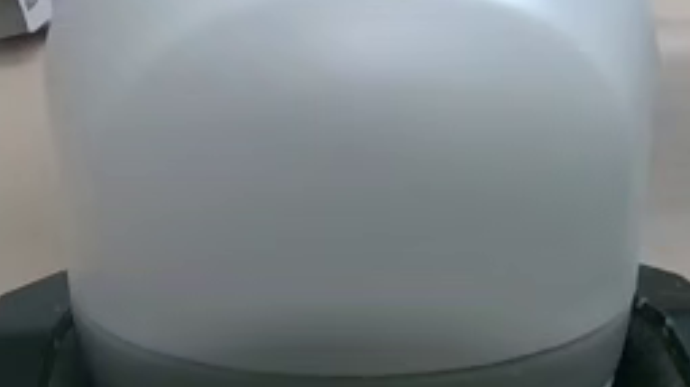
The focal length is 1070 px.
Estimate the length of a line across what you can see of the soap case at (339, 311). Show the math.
Actual span ≈ 3.9 cm
Endpoints: (71, 311), (631, 311)
Apparent span = 631 - 71 = 560 px
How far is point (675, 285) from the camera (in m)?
0.08
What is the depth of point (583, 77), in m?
0.07
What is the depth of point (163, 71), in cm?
6.6
